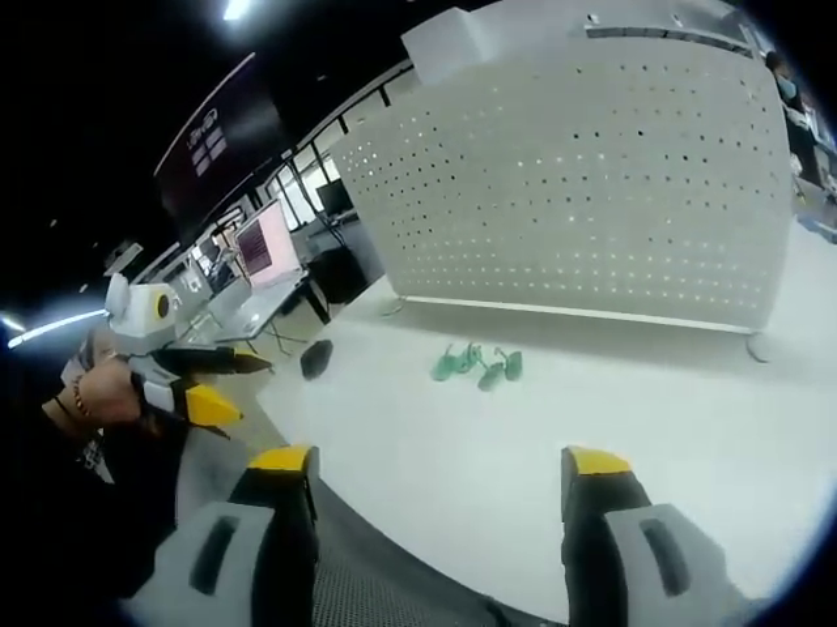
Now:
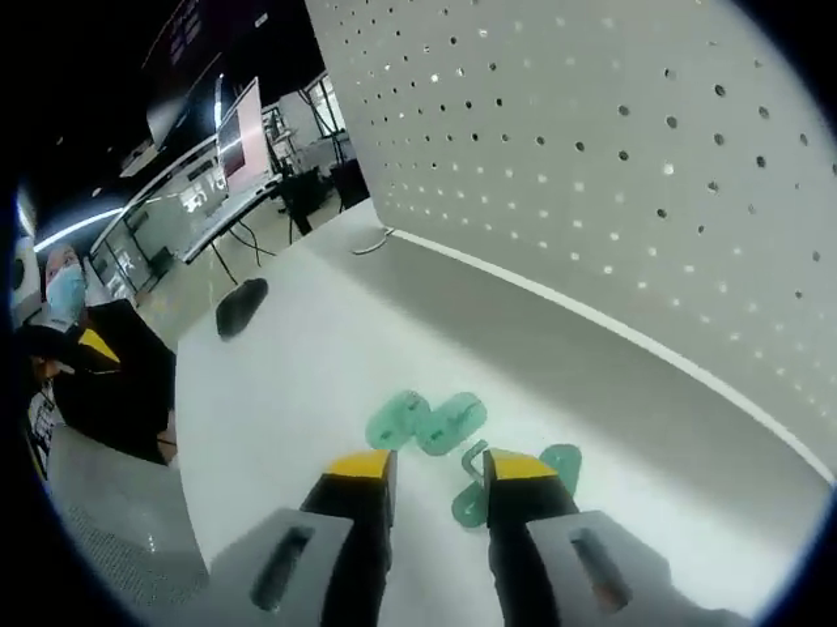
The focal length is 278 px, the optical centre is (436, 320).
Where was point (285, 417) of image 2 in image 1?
[382, 390]
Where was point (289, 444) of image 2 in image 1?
[390, 399]
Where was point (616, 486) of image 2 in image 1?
[544, 360]
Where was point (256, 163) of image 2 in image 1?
[284, 263]
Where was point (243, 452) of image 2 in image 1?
[359, 416]
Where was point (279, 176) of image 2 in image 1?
[306, 273]
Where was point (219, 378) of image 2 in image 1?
[318, 396]
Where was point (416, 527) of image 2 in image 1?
[465, 399]
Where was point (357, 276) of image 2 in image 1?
[394, 324]
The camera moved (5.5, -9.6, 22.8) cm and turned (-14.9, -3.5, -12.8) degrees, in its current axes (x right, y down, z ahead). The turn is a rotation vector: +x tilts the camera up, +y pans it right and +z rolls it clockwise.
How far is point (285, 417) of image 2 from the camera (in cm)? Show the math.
Match in image 1: (382, 390)
Lens distortion: too large to triangulate
Depth by eye ≈ 18.7 cm
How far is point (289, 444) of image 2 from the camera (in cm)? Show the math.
Match in image 1: (390, 399)
Lens distortion: too large to triangulate
Depth by eye ≈ 16.9 cm
